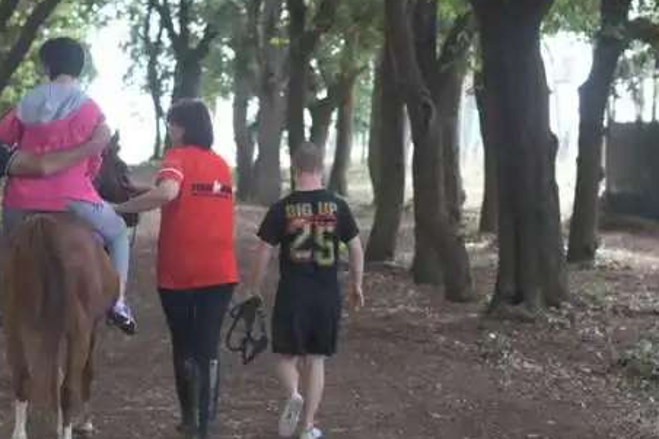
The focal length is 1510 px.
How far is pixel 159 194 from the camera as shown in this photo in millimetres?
8476

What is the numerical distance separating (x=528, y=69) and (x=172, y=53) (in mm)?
36798

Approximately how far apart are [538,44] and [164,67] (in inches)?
1586

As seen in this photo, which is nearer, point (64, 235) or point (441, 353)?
point (64, 235)

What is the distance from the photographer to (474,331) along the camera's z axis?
14745 millimetres

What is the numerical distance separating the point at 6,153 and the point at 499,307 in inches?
326

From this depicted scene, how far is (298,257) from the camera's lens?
891 centimetres

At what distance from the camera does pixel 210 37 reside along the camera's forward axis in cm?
4452

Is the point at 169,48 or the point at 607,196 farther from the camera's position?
the point at 169,48

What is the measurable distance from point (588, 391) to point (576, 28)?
1770 cm

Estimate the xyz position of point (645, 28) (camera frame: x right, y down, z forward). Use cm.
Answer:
(455, -276, 2176)

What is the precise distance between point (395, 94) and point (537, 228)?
5.10 metres

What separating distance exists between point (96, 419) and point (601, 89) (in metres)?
13.7

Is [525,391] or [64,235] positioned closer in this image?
[64,235]

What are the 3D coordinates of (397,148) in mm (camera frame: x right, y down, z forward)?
(971, -1022, 21687)

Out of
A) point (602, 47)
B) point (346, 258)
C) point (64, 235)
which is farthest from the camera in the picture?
point (602, 47)

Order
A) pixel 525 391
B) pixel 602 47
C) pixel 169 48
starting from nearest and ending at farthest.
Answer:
pixel 525 391, pixel 602 47, pixel 169 48

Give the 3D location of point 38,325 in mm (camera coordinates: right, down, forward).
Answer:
(-1476, 542, 7758)

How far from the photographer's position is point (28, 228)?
7720 mm

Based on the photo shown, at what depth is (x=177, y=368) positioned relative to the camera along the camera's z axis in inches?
354

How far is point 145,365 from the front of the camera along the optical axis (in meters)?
12.5

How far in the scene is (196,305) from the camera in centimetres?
874

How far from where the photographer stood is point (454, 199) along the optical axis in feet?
64.6
